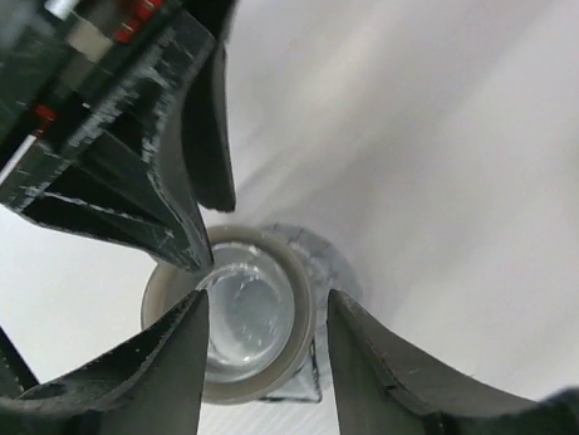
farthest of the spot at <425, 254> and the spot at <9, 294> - The spot at <9, 294>
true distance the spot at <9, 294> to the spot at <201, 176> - 25.8 cm
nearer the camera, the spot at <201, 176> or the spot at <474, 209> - The spot at <201, 176>
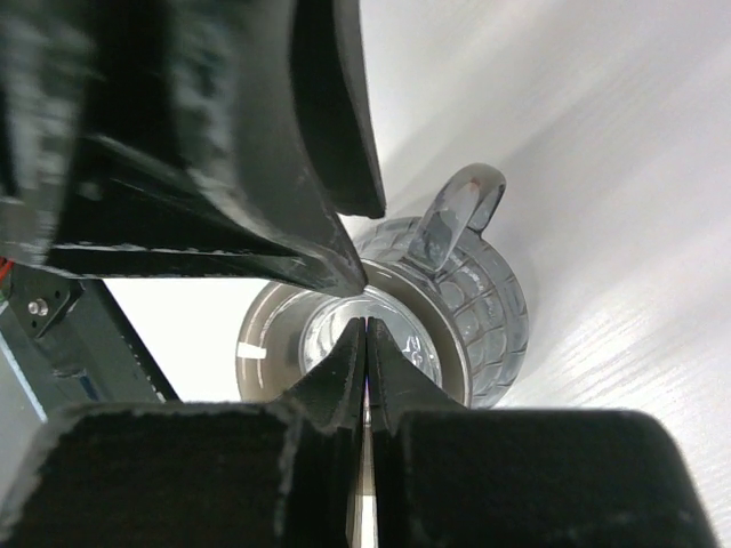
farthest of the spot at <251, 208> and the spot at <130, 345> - The spot at <130, 345>
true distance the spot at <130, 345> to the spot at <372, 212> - 27.6 cm
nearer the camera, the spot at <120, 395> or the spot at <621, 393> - The spot at <621, 393>
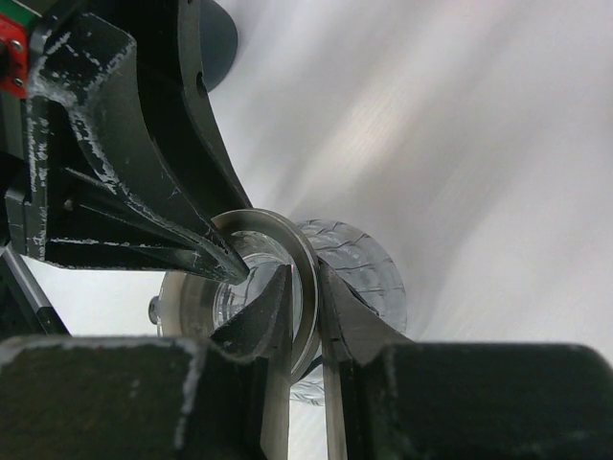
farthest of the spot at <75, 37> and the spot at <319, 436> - The spot at <319, 436>
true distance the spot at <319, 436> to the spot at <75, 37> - 22.6 cm
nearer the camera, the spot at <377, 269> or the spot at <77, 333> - The spot at <377, 269>
